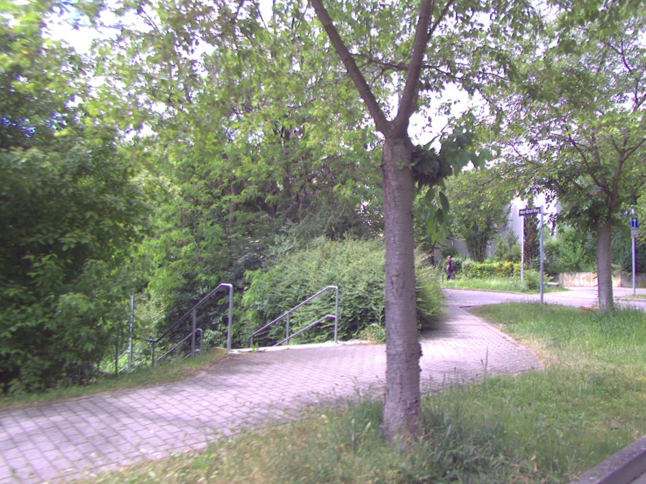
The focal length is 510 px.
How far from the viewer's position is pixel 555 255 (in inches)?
1158

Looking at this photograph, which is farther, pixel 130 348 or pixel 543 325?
pixel 130 348

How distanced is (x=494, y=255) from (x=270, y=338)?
77.0 ft

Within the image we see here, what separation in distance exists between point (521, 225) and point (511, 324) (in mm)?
26378

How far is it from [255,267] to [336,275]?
19.4 feet

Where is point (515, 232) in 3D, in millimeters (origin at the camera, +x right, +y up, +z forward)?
(12324, 603, 32690)

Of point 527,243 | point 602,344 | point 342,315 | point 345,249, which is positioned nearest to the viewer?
point 602,344

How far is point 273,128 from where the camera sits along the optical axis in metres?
5.36

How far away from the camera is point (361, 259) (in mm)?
10356

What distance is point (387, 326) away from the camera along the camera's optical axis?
915 centimetres

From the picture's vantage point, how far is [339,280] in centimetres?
1014

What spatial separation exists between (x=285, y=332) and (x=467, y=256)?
27.0 m

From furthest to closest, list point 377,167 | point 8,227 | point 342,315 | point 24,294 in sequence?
point 342,315
point 8,227
point 24,294
point 377,167

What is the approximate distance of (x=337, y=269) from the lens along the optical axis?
1037 centimetres

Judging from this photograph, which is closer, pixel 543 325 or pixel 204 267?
pixel 543 325

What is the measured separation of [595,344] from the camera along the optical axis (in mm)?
7803

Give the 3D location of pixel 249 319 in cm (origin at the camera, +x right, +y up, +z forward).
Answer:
(-193, -197, 1357)

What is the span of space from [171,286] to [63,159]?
1036cm

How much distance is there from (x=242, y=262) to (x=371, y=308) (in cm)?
691

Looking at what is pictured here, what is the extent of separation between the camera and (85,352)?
80.7ft

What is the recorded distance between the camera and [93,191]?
21.7 feet

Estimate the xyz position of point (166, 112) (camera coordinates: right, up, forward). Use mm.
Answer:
(-1359, 1082, 4500)

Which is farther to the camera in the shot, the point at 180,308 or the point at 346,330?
the point at 180,308
